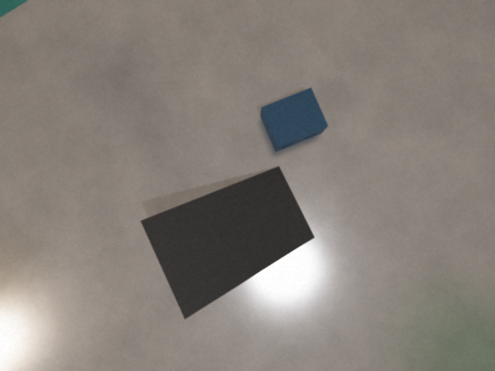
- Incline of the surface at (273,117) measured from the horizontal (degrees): 0°
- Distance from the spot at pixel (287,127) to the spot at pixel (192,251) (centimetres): 19 cm
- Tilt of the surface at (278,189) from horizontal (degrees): 33°
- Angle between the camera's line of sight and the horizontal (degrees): 84°
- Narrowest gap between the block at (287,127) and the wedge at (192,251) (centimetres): 2 cm
